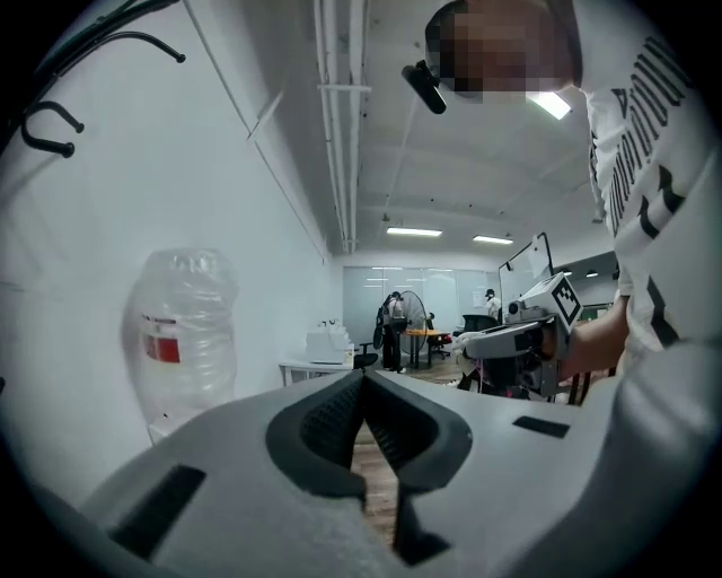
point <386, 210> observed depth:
3.83 m
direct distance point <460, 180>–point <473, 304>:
3.24 m
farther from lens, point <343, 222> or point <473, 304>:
point <473, 304>
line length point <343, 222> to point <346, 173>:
1.18 m
